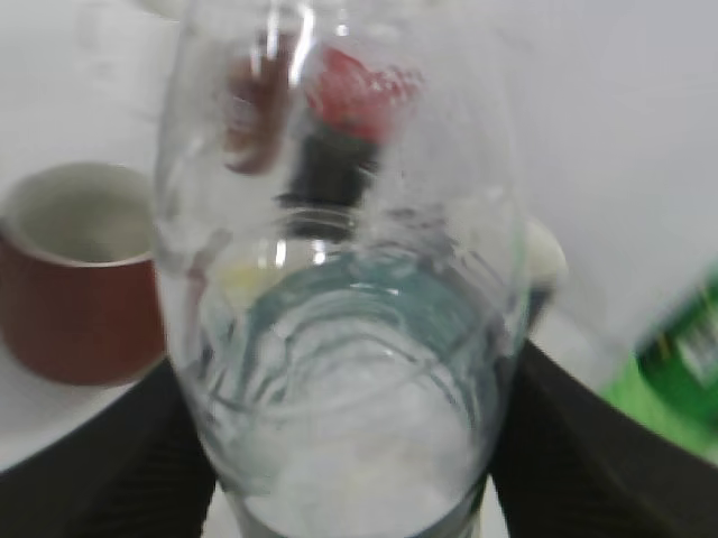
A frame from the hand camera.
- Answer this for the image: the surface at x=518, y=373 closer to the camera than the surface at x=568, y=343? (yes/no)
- Yes.
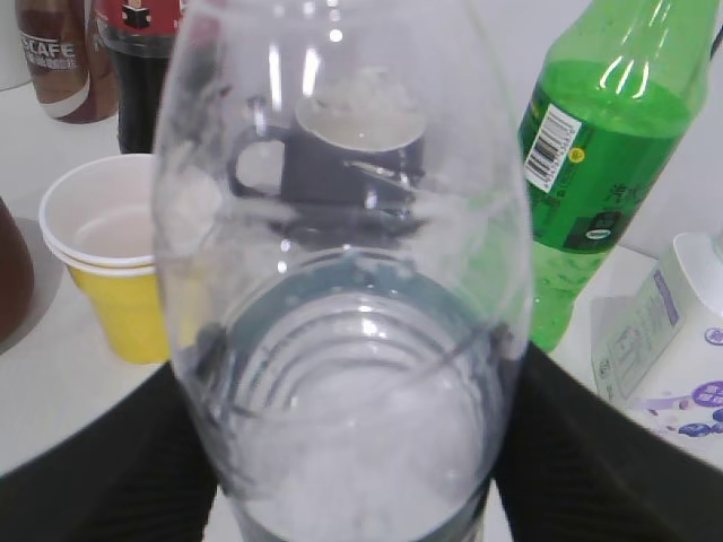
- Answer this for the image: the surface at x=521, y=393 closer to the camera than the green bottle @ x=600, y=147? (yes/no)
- Yes.
